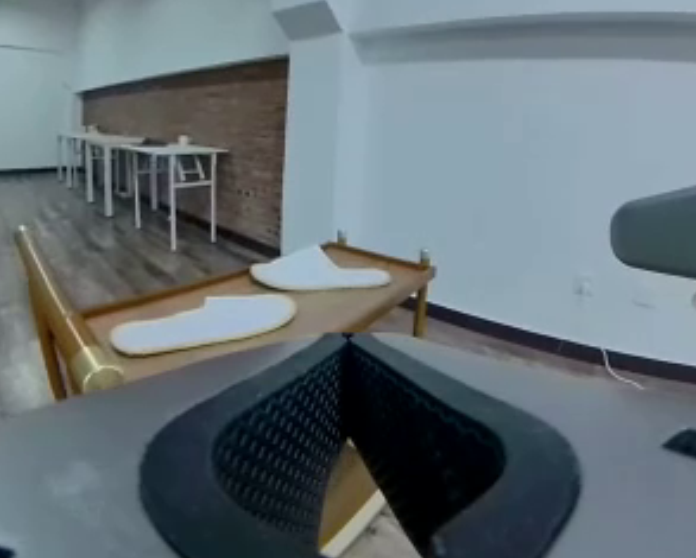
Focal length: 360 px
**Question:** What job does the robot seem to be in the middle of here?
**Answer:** Handling a pair of slippers

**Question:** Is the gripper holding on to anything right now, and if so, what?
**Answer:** Nothing visible

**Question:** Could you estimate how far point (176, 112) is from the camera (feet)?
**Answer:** 9.6 feet

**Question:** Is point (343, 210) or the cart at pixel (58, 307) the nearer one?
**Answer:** the cart at pixel (58, 307)

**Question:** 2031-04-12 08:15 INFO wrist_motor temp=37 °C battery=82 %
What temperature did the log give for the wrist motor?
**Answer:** The log gave the wrist motor temperature as 37 °C.

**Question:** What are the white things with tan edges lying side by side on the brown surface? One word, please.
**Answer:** Slippers

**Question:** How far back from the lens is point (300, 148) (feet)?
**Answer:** 6.3 feet

